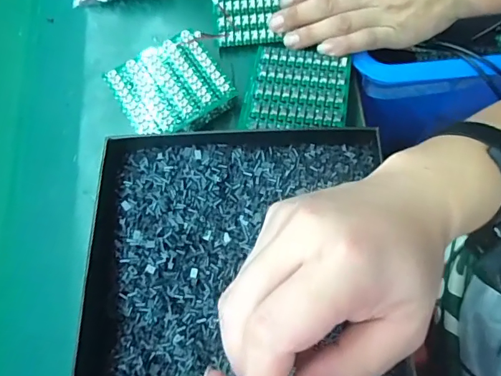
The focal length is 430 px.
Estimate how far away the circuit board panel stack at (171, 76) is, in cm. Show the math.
Opposite edges: (110, 89), (212, 40)
Physical size: about 9.8 cm
Size in the image = sqrt((212 - 110)^2 + (89 - 40)^2) = 113 px
Depth = focal length * physical size / size in the image = 430 * 9.8 / 113 = 37.3 cm
